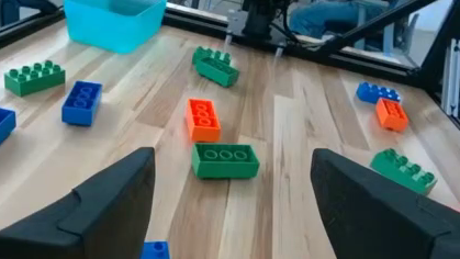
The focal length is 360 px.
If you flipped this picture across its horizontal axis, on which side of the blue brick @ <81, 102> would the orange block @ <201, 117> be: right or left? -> right
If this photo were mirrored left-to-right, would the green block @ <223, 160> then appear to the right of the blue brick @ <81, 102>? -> no
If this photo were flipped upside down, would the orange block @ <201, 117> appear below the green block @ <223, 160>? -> yes
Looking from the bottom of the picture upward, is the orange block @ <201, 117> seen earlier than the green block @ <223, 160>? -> no
